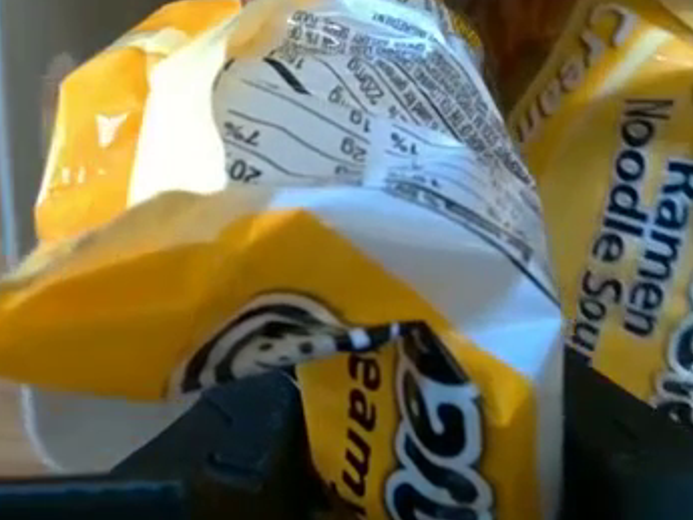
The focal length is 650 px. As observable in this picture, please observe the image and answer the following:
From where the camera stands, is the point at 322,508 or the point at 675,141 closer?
the point at 322,508

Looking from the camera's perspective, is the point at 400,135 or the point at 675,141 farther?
the point at 675,141

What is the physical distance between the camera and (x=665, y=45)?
0.111 m

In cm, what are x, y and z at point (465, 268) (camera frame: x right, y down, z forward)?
(1.2, 0.1, 6.4)

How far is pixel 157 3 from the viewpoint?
173 millimetres

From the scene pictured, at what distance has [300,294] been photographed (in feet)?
0.202

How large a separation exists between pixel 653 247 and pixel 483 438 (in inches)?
2.67

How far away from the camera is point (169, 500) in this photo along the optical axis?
3.5cm

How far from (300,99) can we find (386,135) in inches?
0.40

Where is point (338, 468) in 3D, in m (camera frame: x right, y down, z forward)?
(-0.001, 0.024, 0.075)

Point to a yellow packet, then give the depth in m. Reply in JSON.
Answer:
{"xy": [282, 251], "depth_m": 0.060}

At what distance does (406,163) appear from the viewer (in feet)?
0.224

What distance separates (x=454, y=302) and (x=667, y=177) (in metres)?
0.070

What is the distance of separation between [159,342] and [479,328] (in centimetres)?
3.0

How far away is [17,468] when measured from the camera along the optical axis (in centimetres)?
25.7

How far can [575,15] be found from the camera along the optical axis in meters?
0.123

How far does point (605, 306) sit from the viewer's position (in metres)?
0.118
